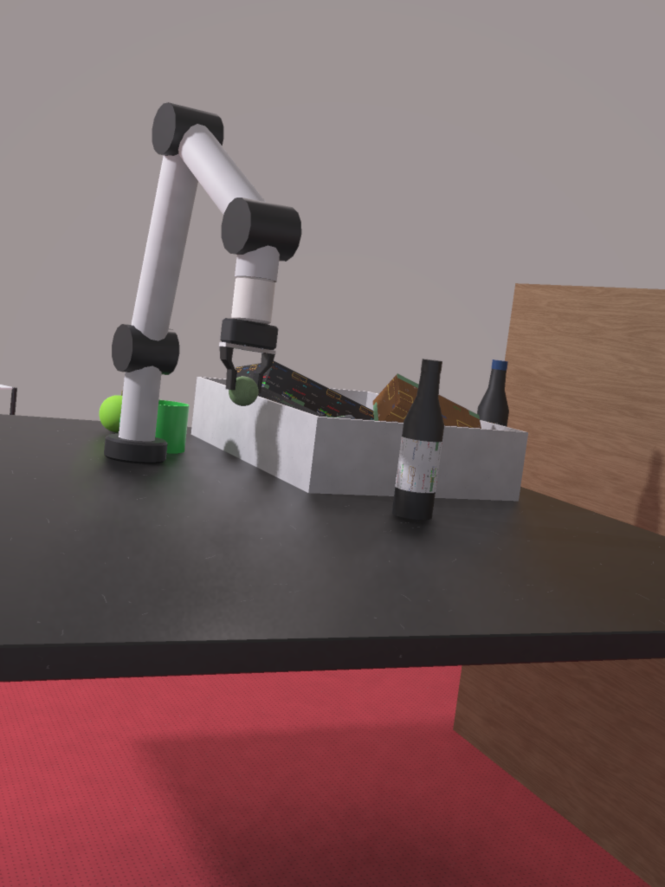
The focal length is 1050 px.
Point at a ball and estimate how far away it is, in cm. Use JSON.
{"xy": [244, 391], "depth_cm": 147.9}
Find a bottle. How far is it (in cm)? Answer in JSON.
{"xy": [420, 449], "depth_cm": 151.4}
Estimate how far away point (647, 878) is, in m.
2.060
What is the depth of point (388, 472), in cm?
169.6
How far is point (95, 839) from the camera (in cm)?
197.3
